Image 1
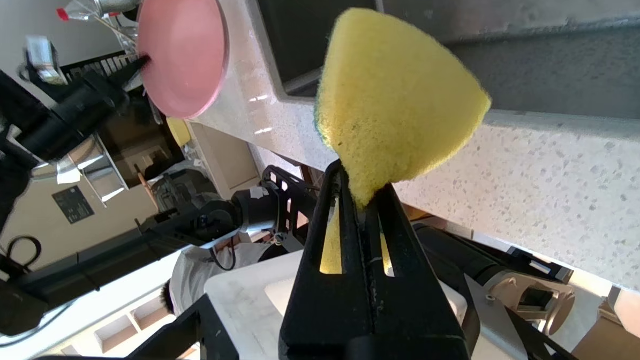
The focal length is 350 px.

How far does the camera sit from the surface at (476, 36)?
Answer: 428 millimetres
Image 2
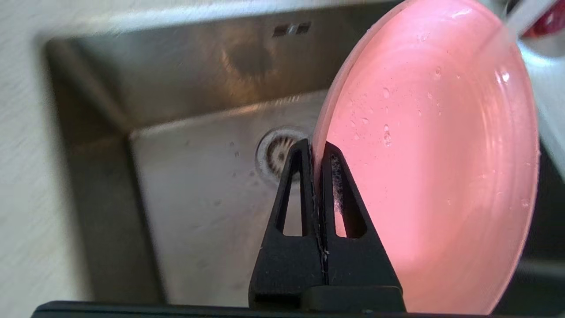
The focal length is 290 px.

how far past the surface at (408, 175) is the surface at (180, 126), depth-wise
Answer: 252 millimetres
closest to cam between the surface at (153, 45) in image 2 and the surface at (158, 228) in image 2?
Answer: The surface at (153, 45) in image 2
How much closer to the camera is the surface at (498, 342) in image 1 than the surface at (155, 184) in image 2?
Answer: 76 millimetres
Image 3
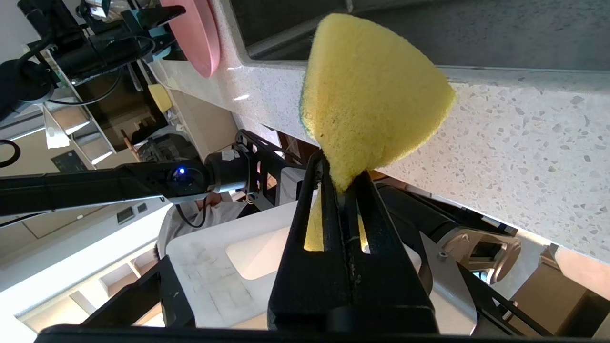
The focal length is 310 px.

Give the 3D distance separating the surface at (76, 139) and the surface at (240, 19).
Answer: 1239 millimetres
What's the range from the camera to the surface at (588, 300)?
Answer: 965 millimetres
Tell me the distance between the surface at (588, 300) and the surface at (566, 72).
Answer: 1195 millimetres
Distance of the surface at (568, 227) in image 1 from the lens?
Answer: 222 millimetres
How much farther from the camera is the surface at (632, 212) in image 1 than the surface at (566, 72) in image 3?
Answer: 31 millimetres
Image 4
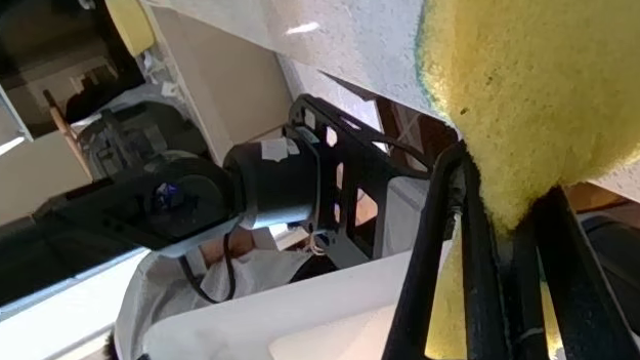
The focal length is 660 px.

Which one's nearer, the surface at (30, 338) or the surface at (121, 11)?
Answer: The surface at (121, 11)
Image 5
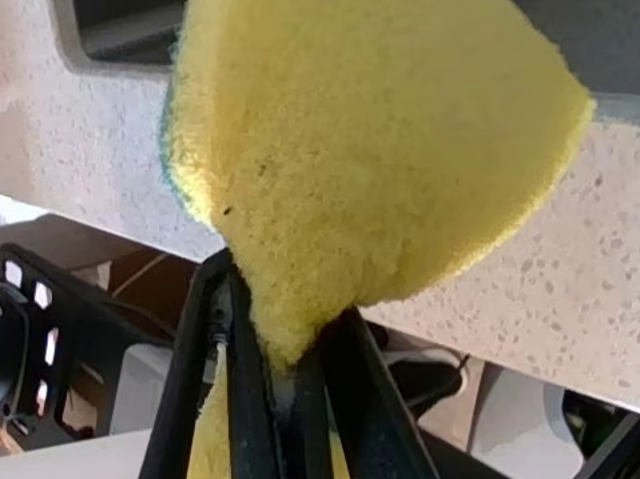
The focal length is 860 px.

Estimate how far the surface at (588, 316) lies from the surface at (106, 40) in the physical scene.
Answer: 337 millimetres
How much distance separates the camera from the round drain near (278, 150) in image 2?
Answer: 477 millimetres
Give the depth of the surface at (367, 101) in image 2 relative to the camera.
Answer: 169 millimetres
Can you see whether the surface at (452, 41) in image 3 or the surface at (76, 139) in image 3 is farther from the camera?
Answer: The surface at (76, 139) in image 3
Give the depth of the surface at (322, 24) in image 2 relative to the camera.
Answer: 348 millimetres
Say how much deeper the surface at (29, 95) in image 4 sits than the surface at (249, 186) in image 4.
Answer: 862 millimetres
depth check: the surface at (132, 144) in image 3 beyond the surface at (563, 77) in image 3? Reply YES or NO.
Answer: YES
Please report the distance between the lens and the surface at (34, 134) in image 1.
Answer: 484 millimetres
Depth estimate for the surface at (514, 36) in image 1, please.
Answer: 388 millimetres
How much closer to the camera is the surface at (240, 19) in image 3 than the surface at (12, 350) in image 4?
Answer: 3342 millimetres
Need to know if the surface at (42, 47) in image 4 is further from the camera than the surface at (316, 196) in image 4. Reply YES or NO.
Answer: YES
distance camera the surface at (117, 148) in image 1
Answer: 1414 millimetres
